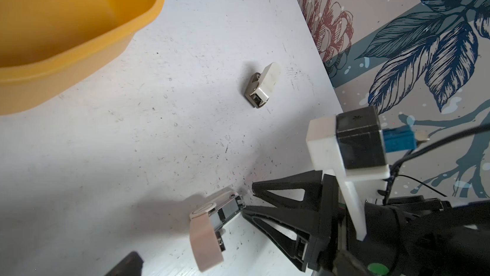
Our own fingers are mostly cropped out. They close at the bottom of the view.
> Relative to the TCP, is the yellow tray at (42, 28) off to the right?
No
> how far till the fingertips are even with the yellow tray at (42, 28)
108 millimeters
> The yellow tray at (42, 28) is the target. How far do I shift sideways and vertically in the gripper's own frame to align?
142 millimeters to the left; 95 millimeters up
